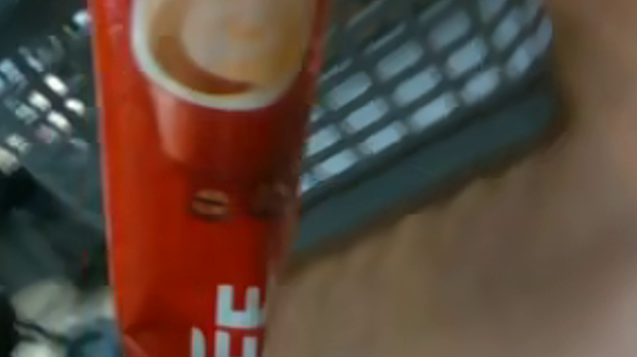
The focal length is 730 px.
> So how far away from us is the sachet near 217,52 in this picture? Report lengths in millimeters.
approx. 65 mm
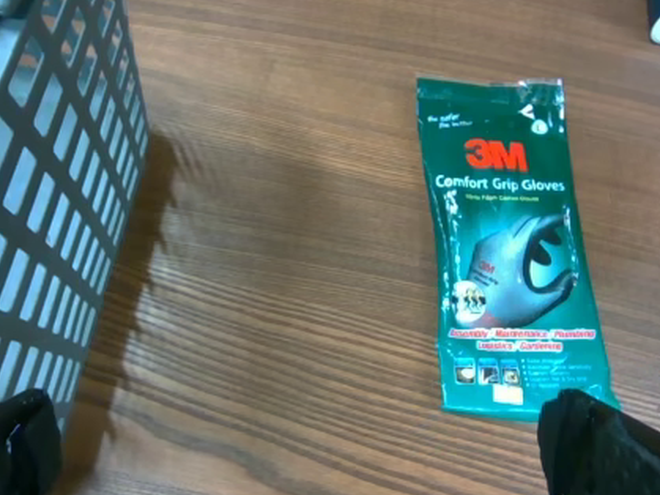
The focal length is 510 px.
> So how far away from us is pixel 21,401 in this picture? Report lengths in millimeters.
approx. 84 mm
